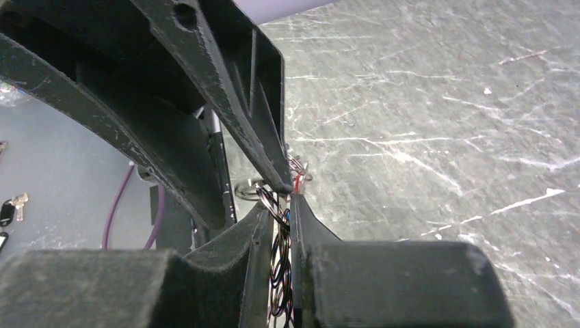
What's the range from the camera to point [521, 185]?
395 millimeters.
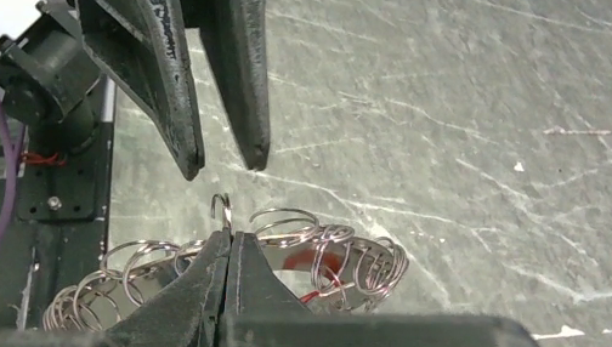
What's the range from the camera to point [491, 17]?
723 millimeters.
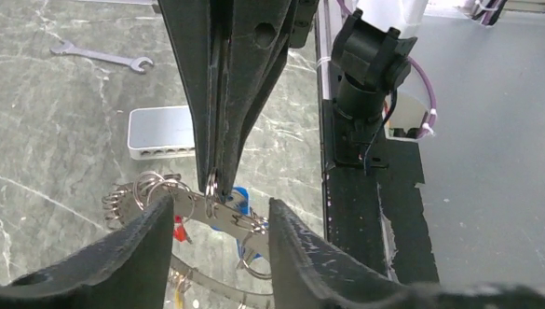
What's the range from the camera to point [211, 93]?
154 millimeters.
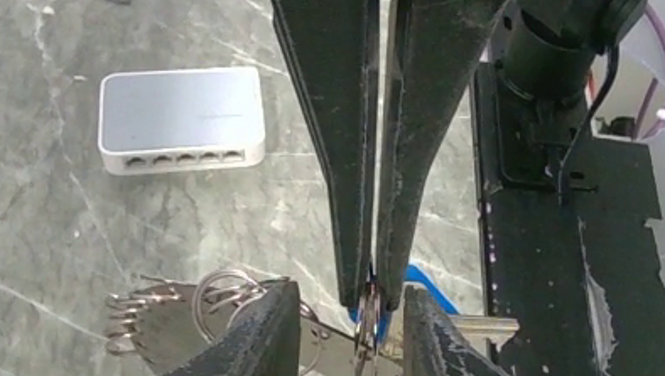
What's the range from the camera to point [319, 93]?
134 millimeters.
